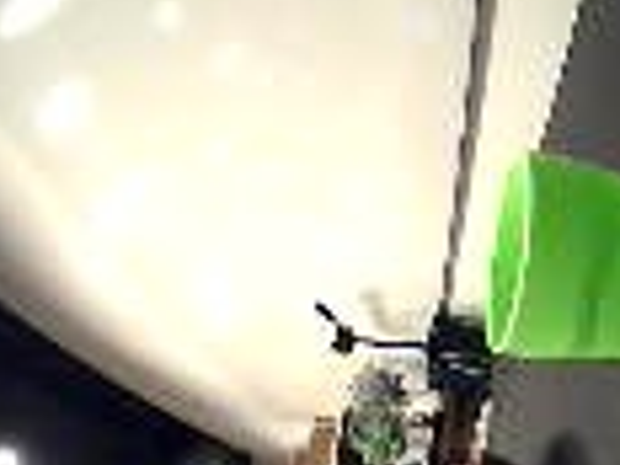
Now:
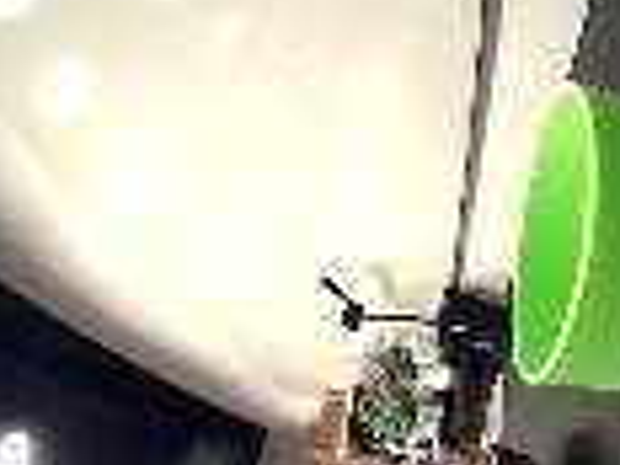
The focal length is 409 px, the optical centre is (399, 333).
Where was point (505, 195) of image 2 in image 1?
[491, 225]
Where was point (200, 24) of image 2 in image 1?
[208, 58]
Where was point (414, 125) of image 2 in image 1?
[406, 160]
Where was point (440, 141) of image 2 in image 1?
[431, 175]
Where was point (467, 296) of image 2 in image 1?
[456, 323]
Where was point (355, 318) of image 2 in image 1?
[347, 340]
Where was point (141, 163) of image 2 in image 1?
[144, 187]
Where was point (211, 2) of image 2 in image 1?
[219, 39]
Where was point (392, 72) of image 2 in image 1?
[387, 110]
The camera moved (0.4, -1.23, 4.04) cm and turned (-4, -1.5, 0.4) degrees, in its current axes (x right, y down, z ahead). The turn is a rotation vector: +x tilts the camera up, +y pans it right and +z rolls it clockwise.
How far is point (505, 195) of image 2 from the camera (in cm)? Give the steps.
In image 1: (491, 225)
Lens distortion: too large to triangulate
Depth by eye ≈ 89.9 cm
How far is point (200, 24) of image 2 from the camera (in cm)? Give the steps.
In image 1: (208, 58)
Lens distortion: too large to triangulate
Depth by eye ≈ 57.0 cm
